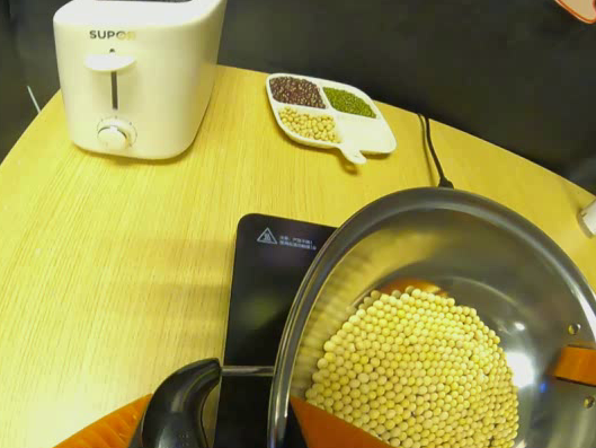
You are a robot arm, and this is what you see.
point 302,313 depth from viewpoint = 5.4 inches
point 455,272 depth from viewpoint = 9.5 inches
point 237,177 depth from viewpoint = 13.5 inches
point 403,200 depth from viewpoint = 7.3 inches
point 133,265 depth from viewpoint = 9.9 inches
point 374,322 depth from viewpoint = 8.5 inches
